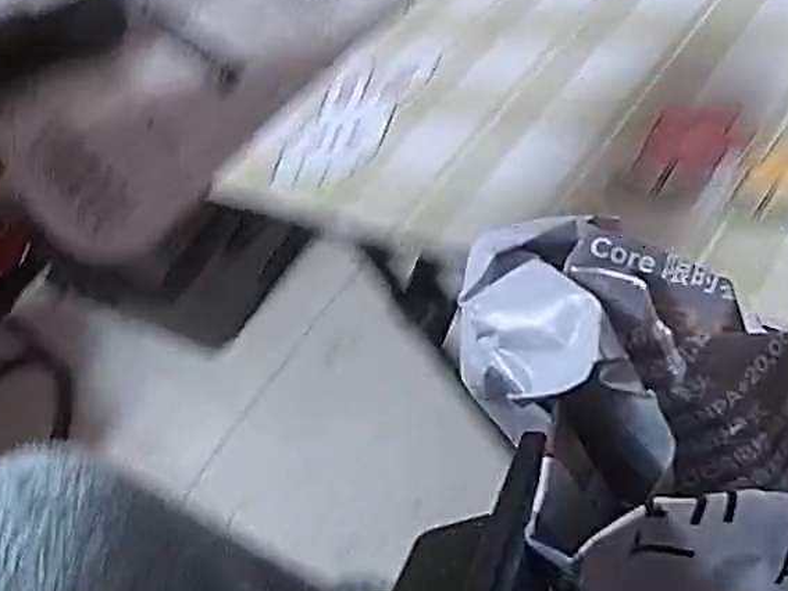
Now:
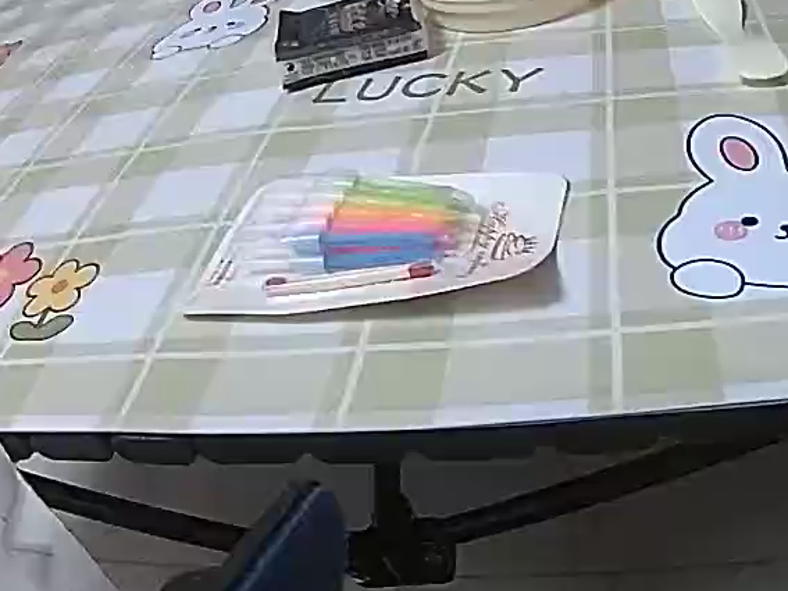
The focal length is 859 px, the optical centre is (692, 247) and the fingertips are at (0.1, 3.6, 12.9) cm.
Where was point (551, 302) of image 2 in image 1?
out of view
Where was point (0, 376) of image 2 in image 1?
[724, 252]
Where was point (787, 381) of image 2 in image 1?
out of view
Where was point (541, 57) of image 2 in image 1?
out of view
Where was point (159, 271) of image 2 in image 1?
out of view
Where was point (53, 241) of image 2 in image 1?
[760, 113]
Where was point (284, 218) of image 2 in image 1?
out of view
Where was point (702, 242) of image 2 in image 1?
out of view
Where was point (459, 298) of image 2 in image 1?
out of view
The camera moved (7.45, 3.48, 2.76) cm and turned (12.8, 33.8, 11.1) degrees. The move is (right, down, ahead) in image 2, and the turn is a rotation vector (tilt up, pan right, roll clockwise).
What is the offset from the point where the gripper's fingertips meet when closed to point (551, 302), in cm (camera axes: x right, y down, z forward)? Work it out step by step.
Same point in image 1: out of view, so can't triangulate
Depth ≈ 21.7 cm
Right of the camera = (x − centre x) × depth ÷ focal length = (551 − 692) × 21.7 ÷ 859 = -3.6 cm
Down from the camera = (y − centre y) × depth ÷ focal length = (302 − 247) × 21.7 ÷ 859 = 1.4 cm
From the fingertips = (right, down, depth) − fingertips = (-3.6, 1.4, 21.7) − (0.1, 3.6, 12.9) = (-3.7, -2.2, 8.8) cm
If I closed now, would that point be between the fingertips? no
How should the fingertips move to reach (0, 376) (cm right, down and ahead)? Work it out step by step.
Same point in image 1: (724, 252)
Lens distortion: too large to triangulate
Depth ≈ 19.3 cm
Right of the camera ≈ -20.8 cm
Down from the camera ≈ 3.9 cm
From the fingertips = (right, down, depth) − fingertips = (-20.8, 3.9, 19.3) − (0.1, 3.6, 12.9) = (-20.9, 0.3, 6.4) cm
If I closed now, would that point be between the fingertips? no
